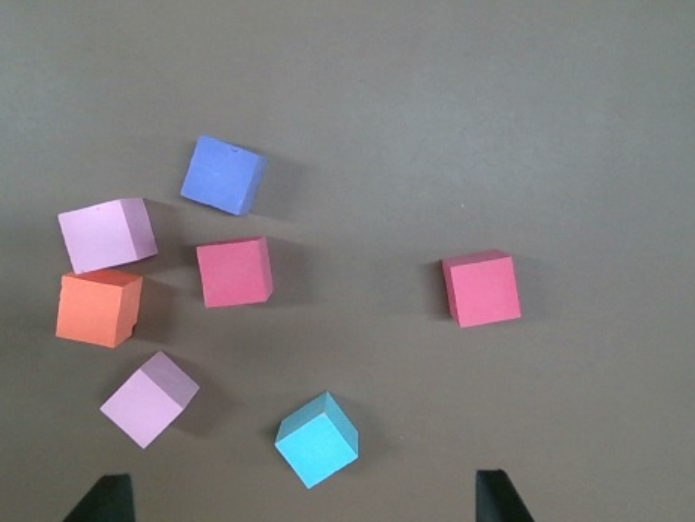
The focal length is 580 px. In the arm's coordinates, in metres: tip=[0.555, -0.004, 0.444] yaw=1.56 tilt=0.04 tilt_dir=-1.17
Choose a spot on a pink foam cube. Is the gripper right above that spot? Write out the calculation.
Pink foam cube: at (236, 268)
Going straight down, the gripper lands at: (346, 267)
Gap right in the image ≈ -0.102 m
Gap up in the image ≈ 0.009 m
Image right, in the arm's axes = (cos(yaw), sin(yaw)) = (cos(1.56), sin(1.56)) = (0.011, 1.000)
Image up, in the arm's axes = (-sin(yaw), cos(yaw)) = (-1.000, 0.011)
Move = gap right × image right + gap up × image up = -0.102 × (0.011, 1.000) + 0.009 × (-1.000, 0.011) = (-0.010, -0.102) m
New position = tip + move = (0.555, -0.004) + (-0.010, -0.102) = (0.545, -0.106) m
Length of the move = √((-0.010)² + (-0.102)²) = 0.102 m
Lined up (within 0.02 m)? 0.102 ≥ 0.02, so no
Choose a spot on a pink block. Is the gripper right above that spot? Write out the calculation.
Pink block: at (158, 391)
Going straight down, the gripper lands at: (346, 267)
Gap right in the image ≈ -0.182 m
Gap up in the image ≈ -0.111 m
Image right, in the arm's axes = (cos(yaw), sin(yaw)) = (cos(1.56), sin(1.56)) = (0.011, 1.000)
Image up, in the arm's axes = (-sin(yaw), cos(yaw)) = (-1.000, 0.011)
Move = gap right × image right + gap up × image up = -0.182 × (0.011, 1.000) + (-0.111) × (-1.000, 0.011) = (0.109, -0.183) m
New position = tip + move = (0.555, -0.004) + (0.109, -0.183) = (0.664, -0.187) m
Length of the move = √(0.109² + (-0.183)²) = 0.213 m
Lined up (within 0.02 m)? 0.213 ≥ 0.02, so no
